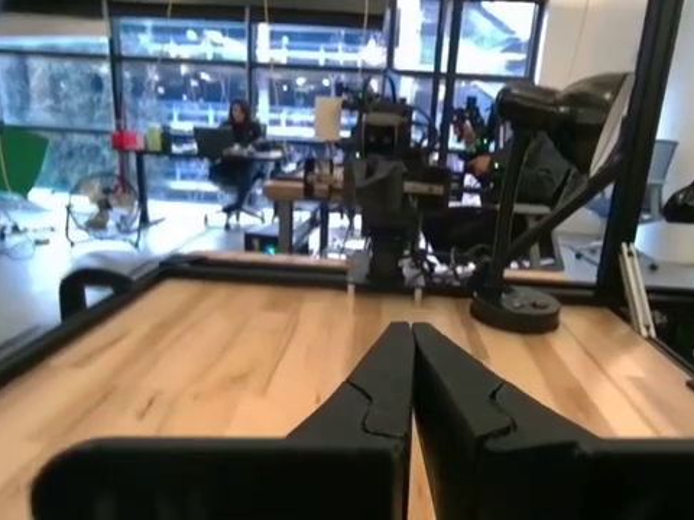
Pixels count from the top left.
What is the distance between the camera and the spot at (7, 454)?
a) 0.14m b) 0.23m c) 0.37m
c)
Which has the larger distance to the camera, the spot at (243, 399) or the spot at (674, 106)?
a) the spot at (243, 399) b) the spot at (674, 106)
b)
Distance of the spot at (7, 454) relative to the spot at (23, 153)?
a) 4.75m b) 2.45m c) 9.19m
a)
Ranking the spot at (18, 90) and the spot at (561, 55) by distance from the camera, which comes out farther?
a) the spot at (18, 90) b) the spot at (561, 55)
a)
